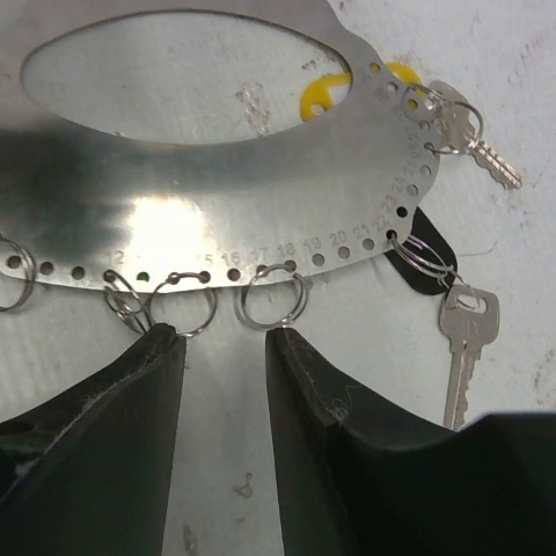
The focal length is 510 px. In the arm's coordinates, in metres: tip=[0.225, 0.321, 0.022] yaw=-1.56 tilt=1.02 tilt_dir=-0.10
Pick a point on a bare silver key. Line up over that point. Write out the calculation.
Bare silver key: at (469, 309)
Where the gripper would land: (213, 339)
Error right in the picture ≈ 0.097 m
Error up in the picture ≈ 0.011 m
Picture right, in the arm's axes = (cos(yaw), sin(yaw)) = (cos(-1.56), sin(-1.56)) = (0.011, -1.000)
Picture up, in the arm's axes = (-sin(yaw), cos(yaw)) = (1.000, 0.011)
Move = error right * picture right + error up * picture up = 0.097 * (0.011, -1.000) + 0.011 * (1.000, 0.011) = (0.012, -0.097) m
New position = tip + move = (0.225, 0.321) + (0.012, -0.097) = (0.237, 0.224) m
Distance to move = sqrt(0.012^2 + (-0.097)^2) = 0.098 m
Lined up already (within 0.02 m)? 0.098 >= 0.02, so no
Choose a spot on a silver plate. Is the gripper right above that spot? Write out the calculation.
Silver plate: at (136, 207)
Where the gripper would land: (213, 339)
Error right in the picture ≈ -0.026 m
Error up in the picture ≈ 0.042 m
Picture right, in the arm's axes = (cos(yaw), sin(yaw)) = (cos(-1.56), sin(-1.56)) = (0.011, -1.000)
Picture up, in the arm's axes = (-sin(yaw), cos(yaw)) = (1.000, 0.011)
Move = error right * picture right + error up * picture up = -0.026 * (0.011, -1.000) + 0.042 * (1.000, 0.011) = (0.042, 0.026) m
New position = tip + move = (0.225, 0.321) + (0.042, 0.026) = (0.267, 0.347) m
Distance to move = sqrt(0.042^2 + 0.026^2) = 0.049 m
Lined up (within 0.02 m)? 0.049 >= 0.02, so no
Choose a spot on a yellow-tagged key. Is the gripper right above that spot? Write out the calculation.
Yellow-tagged key: at (316, 97)
Where the gripper would land: (213, 339)
Error right in the picture ≈ 0.038 m
Error up in the picture ≈ 0.088 m
Picture right, in the arm's axes = (cos(yaw), sin(yaw)) = (cos(-1.56), sin(-1.56)) = (0.011, -1.000)
Picture up, in the arm's axes = (-sin(yaw), cos(yaw)) = (1.000, 0.011)
Move = error right * picture right + error up * picture up = 0.038 * (0.011, -1.000) + 0.088 * (1.000, 0.011) = (0.088, -0.037) m
New position = tip + move = (0.225, 0.321) + (0.088, -0.037) = (0.313, 0.284) m
Distance to move = sqrt(0.088^2 + (-0.037)^2) = 0.095 m
Lined up (within 0.02 m)? 0.095 >= 0.02, so no
